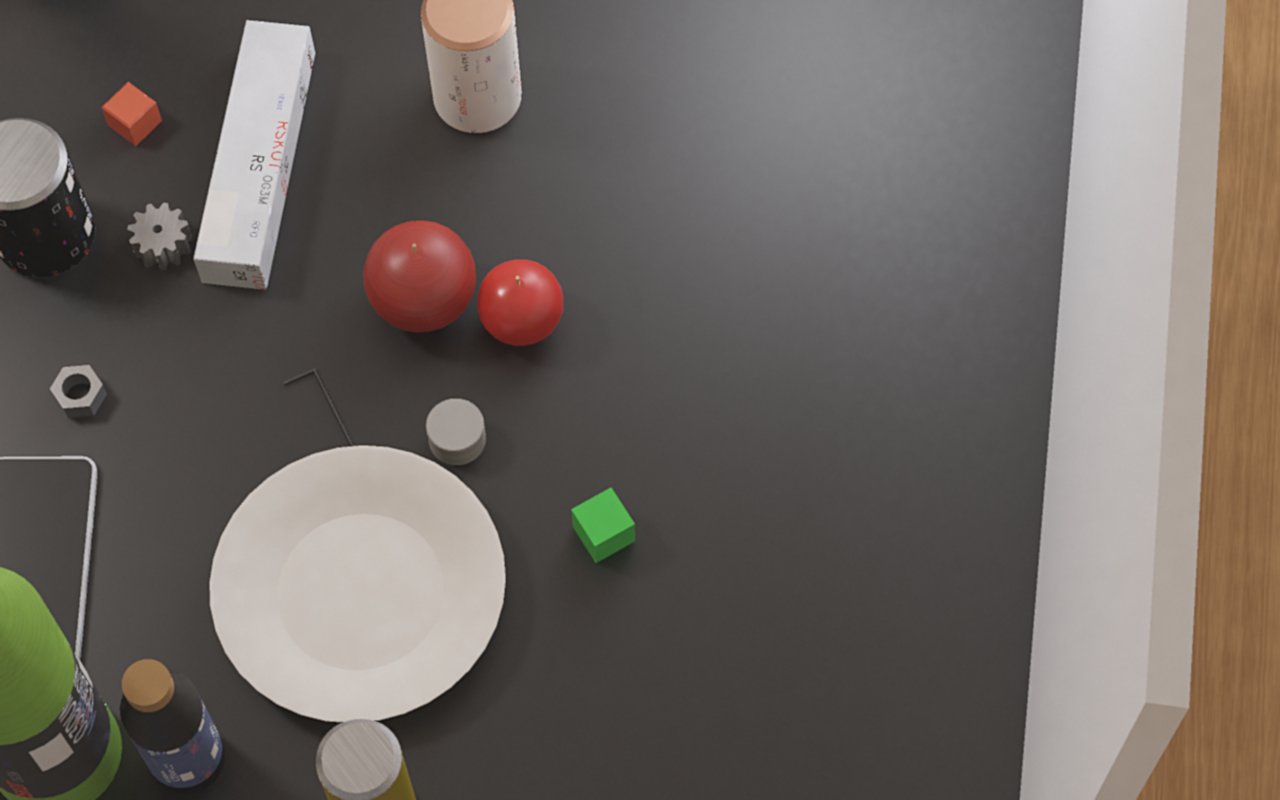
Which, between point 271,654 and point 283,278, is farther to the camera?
point 283,278

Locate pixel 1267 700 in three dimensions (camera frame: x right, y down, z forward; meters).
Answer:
(0.593, 0.284, 2.476)

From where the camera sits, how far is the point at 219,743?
5.697 feet

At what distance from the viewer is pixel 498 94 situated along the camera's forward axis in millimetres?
1919

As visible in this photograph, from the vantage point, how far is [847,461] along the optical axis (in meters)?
1.847

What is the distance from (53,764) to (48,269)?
16.09 inches

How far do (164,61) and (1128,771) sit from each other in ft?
3.334

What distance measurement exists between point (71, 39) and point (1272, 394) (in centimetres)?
125.7

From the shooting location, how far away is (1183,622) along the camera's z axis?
1226 millimetres

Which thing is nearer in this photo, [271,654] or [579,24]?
[271,654]

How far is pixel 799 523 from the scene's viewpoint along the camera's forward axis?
5.995 ft

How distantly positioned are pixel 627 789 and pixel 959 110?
58.1cm

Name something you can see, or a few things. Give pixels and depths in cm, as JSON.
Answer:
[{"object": "cylinder", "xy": [456, 431], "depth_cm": 183.0}, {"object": "box", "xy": [255, 155], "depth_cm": 191.2}]

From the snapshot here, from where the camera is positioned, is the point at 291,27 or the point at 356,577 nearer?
the point at 356,577

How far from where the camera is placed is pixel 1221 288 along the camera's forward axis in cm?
266.1

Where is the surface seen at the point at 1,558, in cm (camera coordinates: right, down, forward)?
(-44.2, 11.0, 181.2)

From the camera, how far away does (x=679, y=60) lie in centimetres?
198.8

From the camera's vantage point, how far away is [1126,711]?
127.1cm
